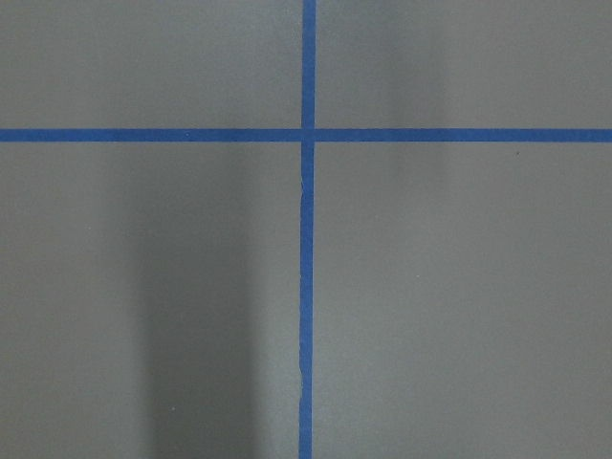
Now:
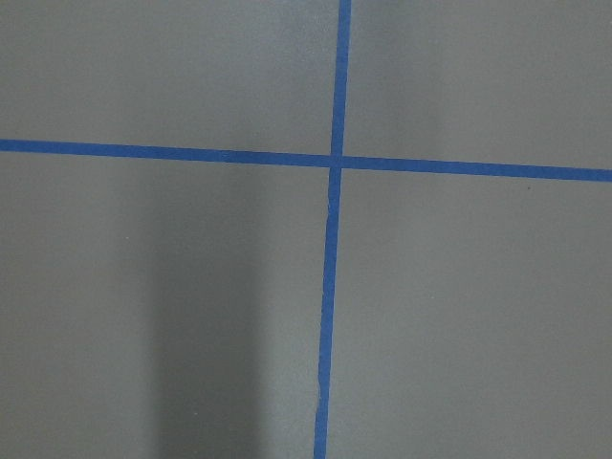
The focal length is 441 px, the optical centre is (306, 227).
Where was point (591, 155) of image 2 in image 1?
[585, 114]
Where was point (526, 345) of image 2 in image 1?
[519, 322]
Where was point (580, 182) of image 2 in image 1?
[574, 144]
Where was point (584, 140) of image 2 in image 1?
[577, 98]
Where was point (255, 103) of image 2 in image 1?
[218, 76]
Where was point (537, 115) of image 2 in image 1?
[525, 73]
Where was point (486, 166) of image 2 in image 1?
[470, 132]
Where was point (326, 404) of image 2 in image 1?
[310, 392]
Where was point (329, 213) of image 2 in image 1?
[303, 191]
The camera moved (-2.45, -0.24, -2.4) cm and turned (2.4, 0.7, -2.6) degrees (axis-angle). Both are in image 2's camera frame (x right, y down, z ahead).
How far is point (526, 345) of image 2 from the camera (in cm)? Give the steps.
In image 1: (519, 322)
Lens distortion: small
Without the rotation = (519, 322) rotated by (-2.4, -0.7, 2.6) degrees = (510, 350)
Parallax in x = 510 − 526 = -16 px
Pixels from centre = 510 − 306 = 204 px
Depth = (focal length × move right − pixels from centre × move ahead) ÷ parallax = (441 × (-2.45) − 204 × (-2.4)) ÷ (-16) = (-1080.45 − (-489.6)) ÷ (-16) = -590.85 ÷ (-16) = 36.9 cm
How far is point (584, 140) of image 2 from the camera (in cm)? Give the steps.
In image 1: (577, 98)
Lens distortion: small
Without the rotation = (577, 98) rotated by (-2.4, -0.7, 2.6) degrees = (572, 131)
Parallax in x = 572 − 584 = -12 px
Pixels from centre = 572 − 306 = 266 px
Depth = (focal length × move right − pixels from centre × move ahead) ÷ parallax = (441 × (-2.45) − 266 × (-2.4)) ÷ (-12) = (-1080.45 − (-638.4)) ÷ (-12) = -442.05 ÷ (-12) = 36.8 cm
